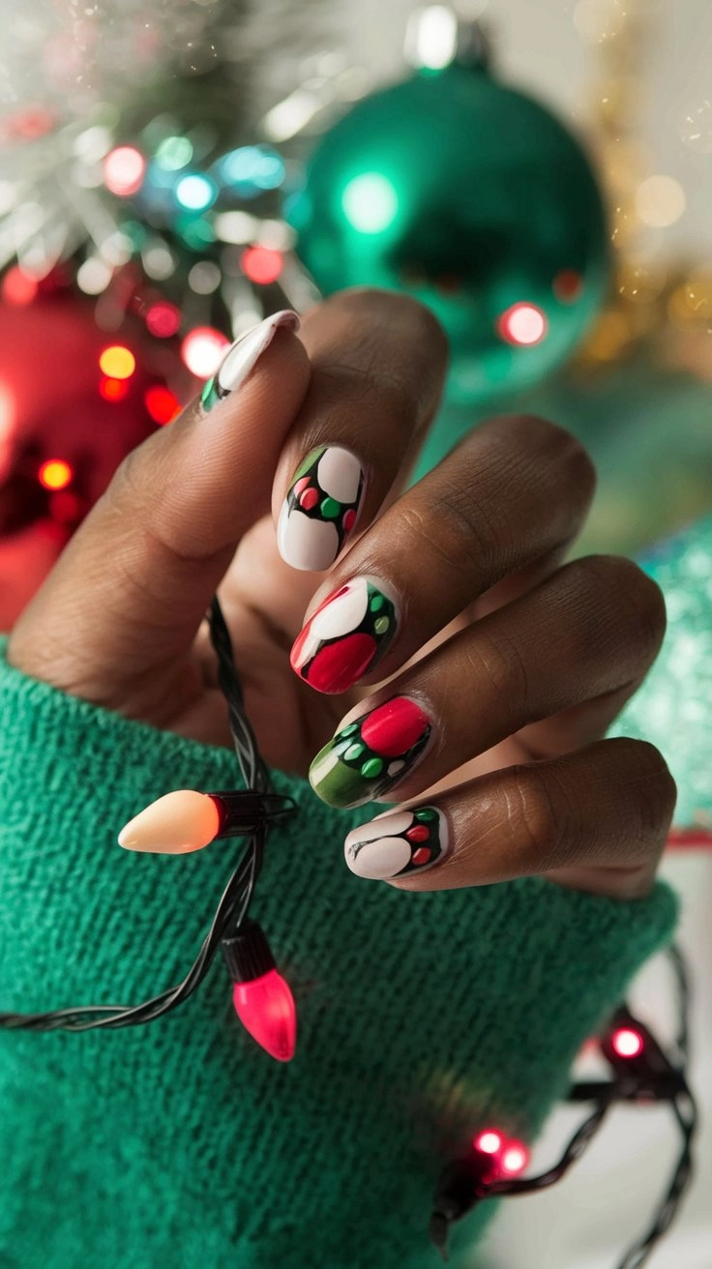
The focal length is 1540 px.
Edge to edge, the green glass ornament spans 60 mm.
The distance from the camera to the green glass ornament comes out to 283 mm.
